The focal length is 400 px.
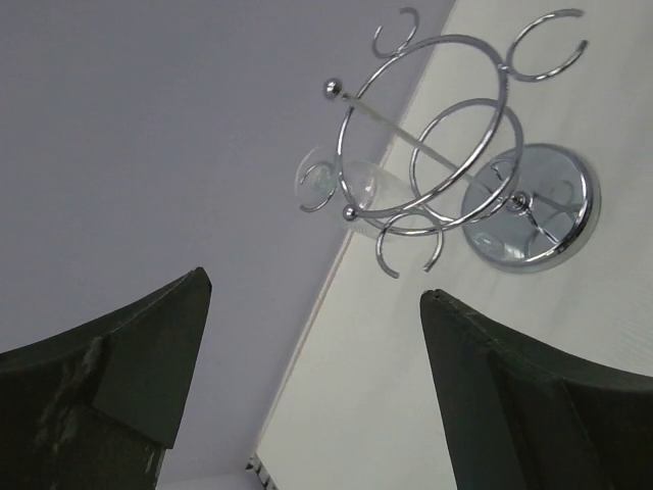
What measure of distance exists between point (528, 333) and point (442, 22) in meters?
0.480

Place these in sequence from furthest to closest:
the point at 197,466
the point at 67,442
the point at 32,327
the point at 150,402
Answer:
the point at 197,466 → the point at 32,327 → the point at 150,402 → the point at 67,442

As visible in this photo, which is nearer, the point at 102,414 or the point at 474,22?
the point at 102,414

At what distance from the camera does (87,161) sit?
412mm

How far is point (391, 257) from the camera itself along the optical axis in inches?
22.77

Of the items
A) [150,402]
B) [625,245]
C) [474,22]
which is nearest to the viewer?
[150,402]

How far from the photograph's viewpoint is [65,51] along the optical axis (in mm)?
370

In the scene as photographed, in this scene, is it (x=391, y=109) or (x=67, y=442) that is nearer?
(x=67, y=442)

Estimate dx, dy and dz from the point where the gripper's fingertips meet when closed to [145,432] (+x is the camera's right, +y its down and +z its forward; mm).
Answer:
(-38, 25, -54)

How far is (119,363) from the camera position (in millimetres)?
85

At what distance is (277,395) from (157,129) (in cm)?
47.0

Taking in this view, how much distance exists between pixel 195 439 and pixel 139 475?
2.018 ft

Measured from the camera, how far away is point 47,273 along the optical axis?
42.7 centimetres

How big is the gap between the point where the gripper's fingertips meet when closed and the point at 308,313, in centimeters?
53.5

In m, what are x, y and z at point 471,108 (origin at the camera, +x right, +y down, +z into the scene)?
(0.194, -0.191, 0.539)

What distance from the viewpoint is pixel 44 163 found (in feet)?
1.283

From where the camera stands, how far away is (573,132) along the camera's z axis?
435 mm

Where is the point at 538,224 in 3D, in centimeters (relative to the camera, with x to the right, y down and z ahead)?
(22.2, -2.7, 42.2)

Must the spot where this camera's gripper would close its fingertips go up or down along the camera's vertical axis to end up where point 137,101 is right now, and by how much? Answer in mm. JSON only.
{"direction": "up", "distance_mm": 175}

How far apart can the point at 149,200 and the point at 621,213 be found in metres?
0.500

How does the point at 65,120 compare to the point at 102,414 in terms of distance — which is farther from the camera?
the point at 65,120

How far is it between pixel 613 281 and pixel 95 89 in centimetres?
53.8

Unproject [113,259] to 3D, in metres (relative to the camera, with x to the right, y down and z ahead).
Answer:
(-0.251, 0.012, 0.462)

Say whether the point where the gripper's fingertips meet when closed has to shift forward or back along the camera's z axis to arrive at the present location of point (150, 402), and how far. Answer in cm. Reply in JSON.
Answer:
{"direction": "back", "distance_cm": 5.1}

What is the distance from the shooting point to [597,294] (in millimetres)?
383

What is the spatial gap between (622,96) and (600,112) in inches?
0.91

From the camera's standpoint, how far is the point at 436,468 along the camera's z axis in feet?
1.497
